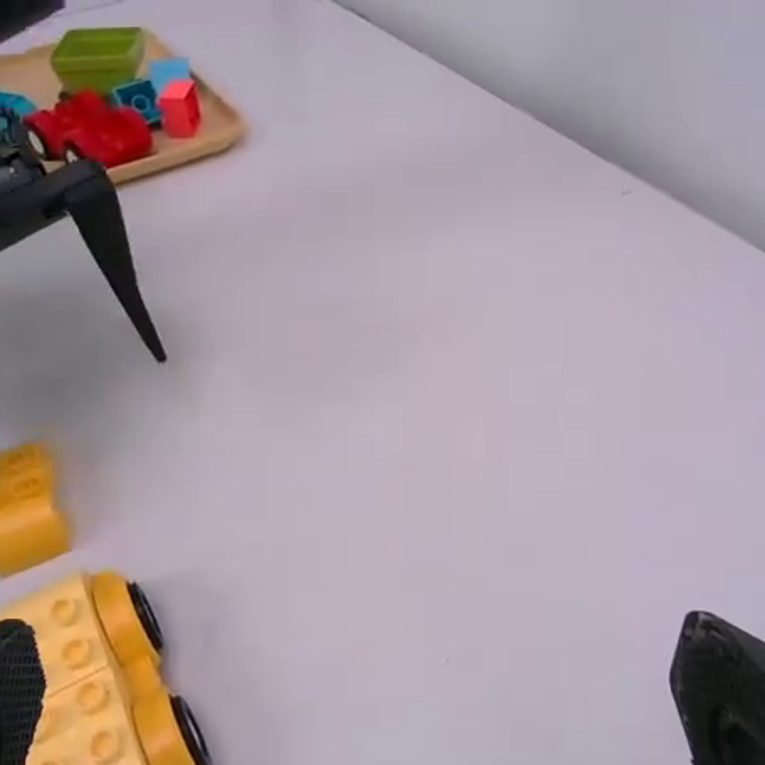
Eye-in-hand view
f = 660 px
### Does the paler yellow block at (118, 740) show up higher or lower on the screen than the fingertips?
lower

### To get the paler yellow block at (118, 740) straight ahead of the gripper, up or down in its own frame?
down

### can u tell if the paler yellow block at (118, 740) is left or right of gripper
left

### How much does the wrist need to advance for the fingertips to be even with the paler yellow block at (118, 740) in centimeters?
6.0

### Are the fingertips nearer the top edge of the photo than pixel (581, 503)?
no

